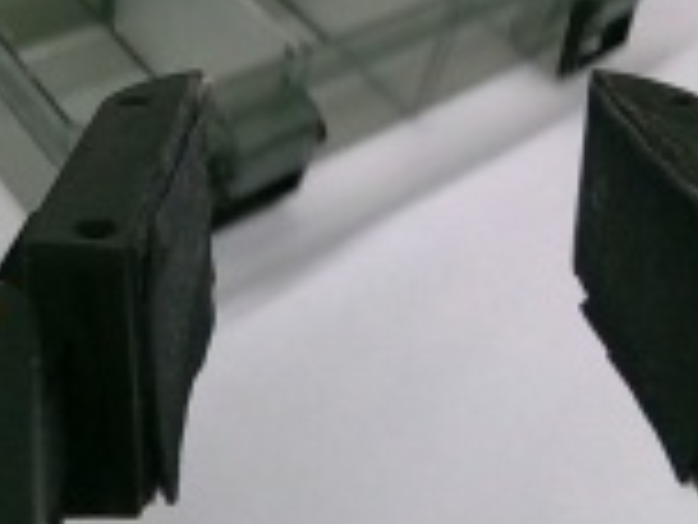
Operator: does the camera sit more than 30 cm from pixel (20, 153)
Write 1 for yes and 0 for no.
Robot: 0
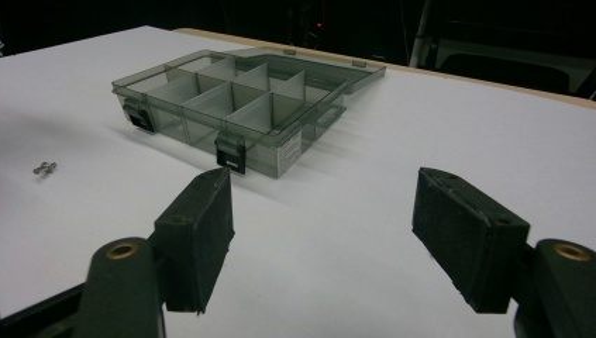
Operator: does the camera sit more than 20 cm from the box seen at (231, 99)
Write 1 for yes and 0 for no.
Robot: 1
